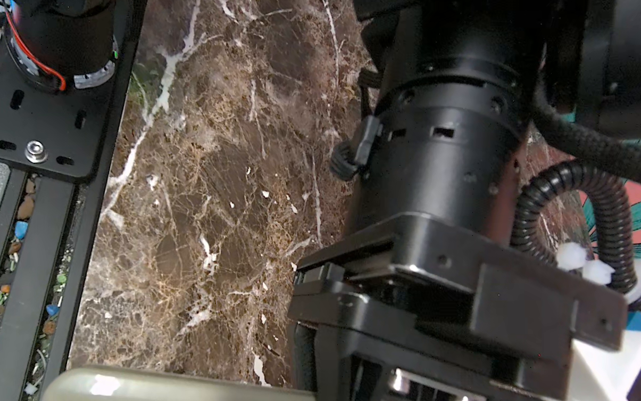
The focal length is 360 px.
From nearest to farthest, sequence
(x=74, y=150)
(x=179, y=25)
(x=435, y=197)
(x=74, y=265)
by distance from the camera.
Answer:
1. (x=435, y=197)
2. (x=74, y=265)
3. (x=74, y=150)
4. (x=179, y=25)

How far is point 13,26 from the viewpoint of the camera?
233mm

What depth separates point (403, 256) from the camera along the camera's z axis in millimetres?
82

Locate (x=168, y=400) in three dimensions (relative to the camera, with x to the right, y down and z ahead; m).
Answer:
(-0.043, 0.053, 0.091)

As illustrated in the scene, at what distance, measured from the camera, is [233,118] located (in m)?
0.35

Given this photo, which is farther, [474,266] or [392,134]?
[392,134]

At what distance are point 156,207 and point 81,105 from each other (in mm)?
90

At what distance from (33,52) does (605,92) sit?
0.31 metres

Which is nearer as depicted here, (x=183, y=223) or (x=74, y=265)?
(x=74, y=265)

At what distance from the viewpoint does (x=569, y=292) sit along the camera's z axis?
91 millimetres

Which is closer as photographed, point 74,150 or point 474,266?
point 474,266

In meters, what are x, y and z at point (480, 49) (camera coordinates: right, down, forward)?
(0.050, -0.044, 0.130)

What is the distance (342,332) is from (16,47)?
29.0 cm

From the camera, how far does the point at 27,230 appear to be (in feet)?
0.73

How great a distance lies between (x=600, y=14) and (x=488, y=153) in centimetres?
4.0

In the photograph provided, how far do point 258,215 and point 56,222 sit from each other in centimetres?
15.6

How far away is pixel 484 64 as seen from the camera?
129 millimetres

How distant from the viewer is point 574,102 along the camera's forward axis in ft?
0.42

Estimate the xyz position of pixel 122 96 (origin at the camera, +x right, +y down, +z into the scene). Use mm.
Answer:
(-167, -80, 298)

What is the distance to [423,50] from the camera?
0.448 ft

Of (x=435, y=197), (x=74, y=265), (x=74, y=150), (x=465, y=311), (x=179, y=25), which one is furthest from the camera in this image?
(x=179, y=25)

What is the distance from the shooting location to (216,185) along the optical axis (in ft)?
1.02

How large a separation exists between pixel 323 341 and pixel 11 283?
0.23 m
